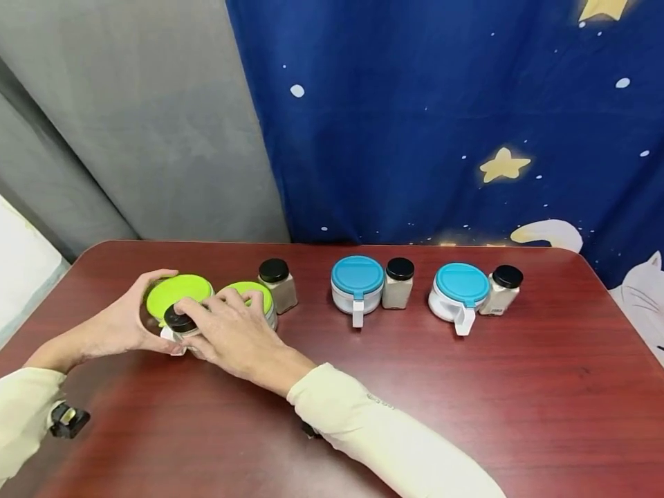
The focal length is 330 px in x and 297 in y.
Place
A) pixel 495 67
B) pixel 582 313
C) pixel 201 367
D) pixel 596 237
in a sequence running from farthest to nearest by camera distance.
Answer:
pixel 596 237 > pixel 582 313 > pixel 201 367 > pixel 495 67

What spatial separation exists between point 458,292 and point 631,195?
36.1cm

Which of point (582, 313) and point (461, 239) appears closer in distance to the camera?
point (582, 313)

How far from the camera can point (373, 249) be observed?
2.167 feet

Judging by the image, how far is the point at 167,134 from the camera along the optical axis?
0.509 m

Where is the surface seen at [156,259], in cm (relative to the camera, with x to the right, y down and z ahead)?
(-33.3, 2.1, 66.3)

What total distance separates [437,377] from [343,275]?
21.6 cm

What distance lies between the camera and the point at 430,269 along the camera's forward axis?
60.0 centimetres

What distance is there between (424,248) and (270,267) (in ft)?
1.062

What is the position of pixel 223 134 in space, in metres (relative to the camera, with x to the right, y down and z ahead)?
(-0.159, -0.188, 0.501)

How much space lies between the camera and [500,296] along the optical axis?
0.494 meters

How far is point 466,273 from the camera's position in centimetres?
50.3

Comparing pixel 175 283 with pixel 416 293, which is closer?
pixel 175 283

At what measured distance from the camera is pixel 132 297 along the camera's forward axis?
0.458 meters

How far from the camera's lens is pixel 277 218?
0.618 metres

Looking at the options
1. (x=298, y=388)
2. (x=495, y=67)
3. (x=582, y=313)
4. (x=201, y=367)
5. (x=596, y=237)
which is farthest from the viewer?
(x=596, y=237)

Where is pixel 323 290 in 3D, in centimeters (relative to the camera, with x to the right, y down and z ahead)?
(-1.5, 8.3, 58.5)

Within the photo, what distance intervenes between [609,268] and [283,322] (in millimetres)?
639

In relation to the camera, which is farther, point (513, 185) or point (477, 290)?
point (513, 185)

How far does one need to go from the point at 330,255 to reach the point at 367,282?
169 millimetres

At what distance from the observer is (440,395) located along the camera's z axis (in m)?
0.442

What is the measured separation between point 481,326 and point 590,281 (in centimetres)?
26.0

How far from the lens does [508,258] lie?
25.04 inches
